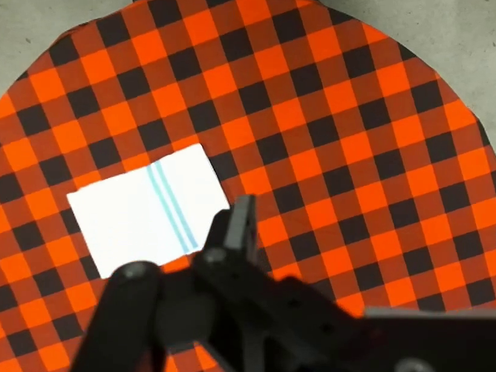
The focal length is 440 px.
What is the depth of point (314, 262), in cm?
70.0
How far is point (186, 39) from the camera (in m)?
0.649
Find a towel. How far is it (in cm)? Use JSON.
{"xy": [129, 220], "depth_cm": 69.2}
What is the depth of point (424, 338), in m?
0.089
